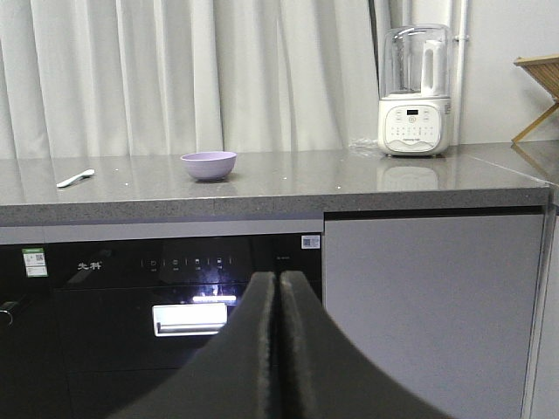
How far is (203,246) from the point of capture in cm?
93.2

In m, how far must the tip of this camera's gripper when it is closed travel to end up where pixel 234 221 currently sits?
0.80

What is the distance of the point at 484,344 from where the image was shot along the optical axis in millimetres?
985

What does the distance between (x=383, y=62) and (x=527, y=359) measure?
36.61 inches

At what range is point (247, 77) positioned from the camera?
1.47 m

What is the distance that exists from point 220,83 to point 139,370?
0.91m

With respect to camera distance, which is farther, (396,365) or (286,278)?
(396,365)

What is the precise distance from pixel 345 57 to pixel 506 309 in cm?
91.4

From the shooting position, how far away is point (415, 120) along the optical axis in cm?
121.3

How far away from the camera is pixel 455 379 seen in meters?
1.01

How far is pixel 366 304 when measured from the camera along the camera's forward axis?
96.1 cm

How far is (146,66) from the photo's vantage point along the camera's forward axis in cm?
145.5

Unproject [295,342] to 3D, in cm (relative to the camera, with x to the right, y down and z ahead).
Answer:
(0.3, 2.8, 8.4)

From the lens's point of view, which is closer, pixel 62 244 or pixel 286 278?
pixel 286 278

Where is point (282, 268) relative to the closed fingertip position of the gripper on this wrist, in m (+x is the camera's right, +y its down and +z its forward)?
(0.007, 0.128, 0.825)

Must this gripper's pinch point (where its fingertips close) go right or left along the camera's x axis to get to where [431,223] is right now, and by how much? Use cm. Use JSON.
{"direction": "right", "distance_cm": 31.7}

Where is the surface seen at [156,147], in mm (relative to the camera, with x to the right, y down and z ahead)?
(-425, -167, 1518)

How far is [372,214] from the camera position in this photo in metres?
0.91

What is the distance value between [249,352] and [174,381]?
1.4 cm

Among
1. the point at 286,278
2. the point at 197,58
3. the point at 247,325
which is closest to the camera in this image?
the point at 247,325

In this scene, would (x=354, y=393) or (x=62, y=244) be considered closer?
(x=354, y=393)

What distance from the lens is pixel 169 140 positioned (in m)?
1.50

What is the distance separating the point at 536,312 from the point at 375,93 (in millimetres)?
818

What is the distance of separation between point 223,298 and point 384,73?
89.7cm

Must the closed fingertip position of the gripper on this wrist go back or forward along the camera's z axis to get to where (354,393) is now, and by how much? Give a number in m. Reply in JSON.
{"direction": "back", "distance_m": 0.055}

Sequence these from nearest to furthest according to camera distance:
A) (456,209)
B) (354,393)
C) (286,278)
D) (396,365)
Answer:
(354,393)
(286,278)
(456,209)
(396,365)

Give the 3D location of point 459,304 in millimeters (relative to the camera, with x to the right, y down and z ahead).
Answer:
(393, 237, 958)
